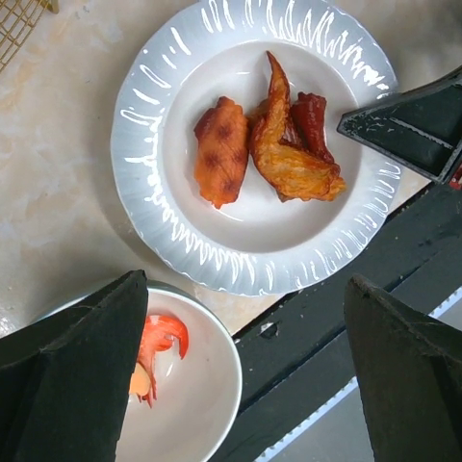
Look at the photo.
Could you tell me how far to the left or right the small bowl at pixel x=173, y=432 is from the fingers in inches? Just the number. Count right as positive.
-2.0
How far should I advance the hand so its fingertips are level with the plate at pixel x=259, y=247 in inches? Just the number.
4.4
If you want to line up with the plate at pixel x=259, y=247, is it a left or a right move?
right
